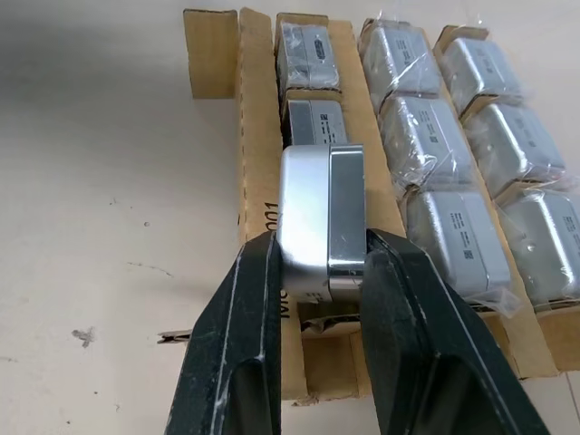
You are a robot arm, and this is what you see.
1. What depth would a depth sensor at the camera report for the cardboard divider tray @ (258,172)? Tell me briefly.
Looks like 5.4 in.
2. Need to know how much deeper the spot at pixel (265,62) is than the spot at pixel (431,221). Tell me briefly.
That's about 1.6 in.
3. Let me know the depth of the spot at pixel (302,14). Tell me briefly.
Somewhere near 6.7 in.
4. At what distance from the camera does the spot at pixel (478,43) appear? Tell me briefly.
It's about 7.0 in away.
5. Which is at less depth: the spot at pixel (437,128) or the spot at pixel (239,44)? Tell me briefly.
Closer: the spot at pixel (437,128)
